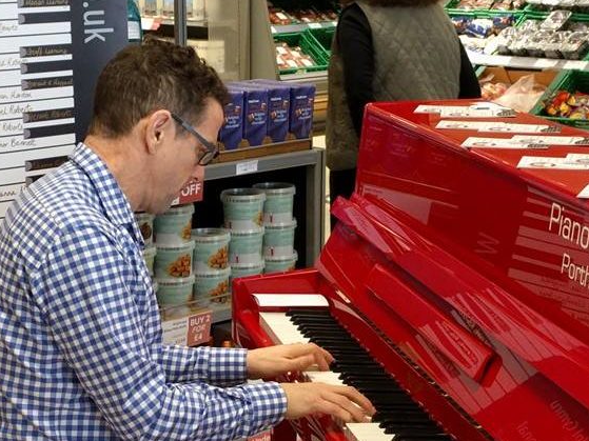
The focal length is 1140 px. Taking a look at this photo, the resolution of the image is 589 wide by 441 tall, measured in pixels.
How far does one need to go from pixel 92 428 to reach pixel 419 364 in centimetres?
69

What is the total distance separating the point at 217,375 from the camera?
7.81 ft

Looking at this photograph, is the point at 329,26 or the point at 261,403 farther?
the point at 329,26

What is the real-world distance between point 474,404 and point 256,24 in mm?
6436

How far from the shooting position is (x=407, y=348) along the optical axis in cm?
236

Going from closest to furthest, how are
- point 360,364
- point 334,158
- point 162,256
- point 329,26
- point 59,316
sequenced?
point 59,316, point 360,364, point 162,256, point 334,158, point 329,26

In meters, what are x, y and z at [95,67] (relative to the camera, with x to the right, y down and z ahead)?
(-0.56, -0.43, 3.18)

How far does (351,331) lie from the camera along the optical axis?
2683 mm

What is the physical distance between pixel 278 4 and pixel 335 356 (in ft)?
21.9

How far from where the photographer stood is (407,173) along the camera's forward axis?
2.64m

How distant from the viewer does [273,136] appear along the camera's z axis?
3824mm

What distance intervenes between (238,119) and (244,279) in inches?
35.0

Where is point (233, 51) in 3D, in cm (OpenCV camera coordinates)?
(-45, -125, 836)

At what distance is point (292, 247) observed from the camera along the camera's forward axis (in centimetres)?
392

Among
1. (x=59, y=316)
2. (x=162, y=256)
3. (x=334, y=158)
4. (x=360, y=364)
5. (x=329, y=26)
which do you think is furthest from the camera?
(x=329, y=26)

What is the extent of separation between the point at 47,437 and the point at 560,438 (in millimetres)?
851

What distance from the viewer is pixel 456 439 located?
2.10m

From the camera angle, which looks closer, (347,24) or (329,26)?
(347,24)

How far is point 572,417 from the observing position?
1.80 meters

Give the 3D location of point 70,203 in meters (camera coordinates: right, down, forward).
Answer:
(-0.38, -0.03, 1.91)

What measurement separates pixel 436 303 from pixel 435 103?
783 mm

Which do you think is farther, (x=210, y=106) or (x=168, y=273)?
(x=168, y=273)

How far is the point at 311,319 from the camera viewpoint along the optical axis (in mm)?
2768
